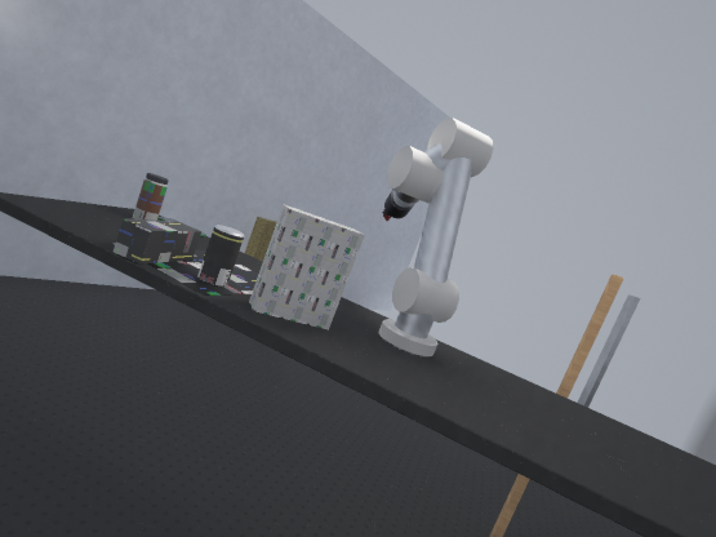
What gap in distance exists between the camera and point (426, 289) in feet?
3.457

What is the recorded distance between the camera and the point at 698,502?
837mm

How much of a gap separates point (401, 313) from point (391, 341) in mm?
75

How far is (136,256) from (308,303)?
365 mm

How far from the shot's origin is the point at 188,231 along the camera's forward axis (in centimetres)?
108.5

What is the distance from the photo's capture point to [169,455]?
188.6cm

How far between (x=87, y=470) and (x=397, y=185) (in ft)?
4.854

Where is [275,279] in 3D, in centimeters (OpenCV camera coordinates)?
(-16.4, 2.2, 93.7)

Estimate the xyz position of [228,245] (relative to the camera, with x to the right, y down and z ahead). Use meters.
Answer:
(-0.270, -0.047, 0.990)

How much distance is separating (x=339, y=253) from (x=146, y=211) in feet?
2.212

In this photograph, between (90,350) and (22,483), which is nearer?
(22,483)

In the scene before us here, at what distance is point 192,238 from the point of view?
43.79 inches

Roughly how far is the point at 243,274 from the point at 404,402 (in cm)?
58.6

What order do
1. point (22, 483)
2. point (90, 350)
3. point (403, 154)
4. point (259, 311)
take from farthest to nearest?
point (90, 350) → point (22, 483) → point (403, 154) → point (259, 311)

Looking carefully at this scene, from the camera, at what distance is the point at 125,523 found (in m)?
1.495

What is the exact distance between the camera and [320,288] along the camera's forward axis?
976 millimetres

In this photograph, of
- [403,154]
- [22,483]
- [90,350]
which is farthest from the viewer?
[90,350]

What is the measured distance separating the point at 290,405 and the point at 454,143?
1.999 m

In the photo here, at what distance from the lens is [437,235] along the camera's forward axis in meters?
1.092

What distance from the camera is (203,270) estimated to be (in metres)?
1.000

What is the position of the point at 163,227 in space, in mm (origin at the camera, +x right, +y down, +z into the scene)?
(-420, -88, 1015)
